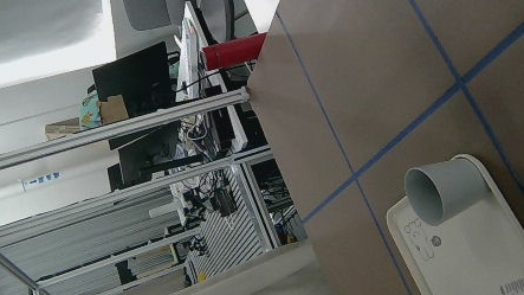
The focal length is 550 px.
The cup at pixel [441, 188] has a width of 6.6 cm.
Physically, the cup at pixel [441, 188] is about 9.7 cm in length.
